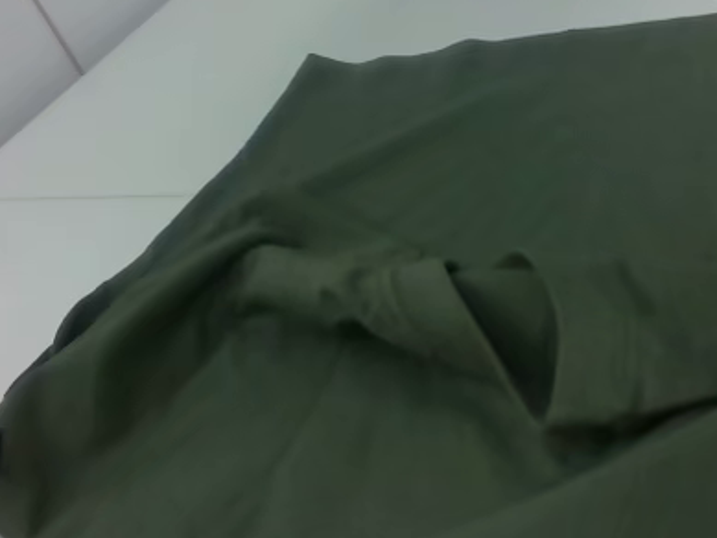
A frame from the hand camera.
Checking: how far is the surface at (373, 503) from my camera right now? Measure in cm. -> approx. 41.9 centimetres
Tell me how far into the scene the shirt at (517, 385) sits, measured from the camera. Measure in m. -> approx. 0.435 metres
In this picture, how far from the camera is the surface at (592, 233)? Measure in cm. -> approx. 49.3 centimetres
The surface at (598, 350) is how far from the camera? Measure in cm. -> approx. 43.0 centimetres
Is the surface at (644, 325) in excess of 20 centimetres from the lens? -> yes
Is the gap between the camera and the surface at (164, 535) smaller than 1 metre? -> yes
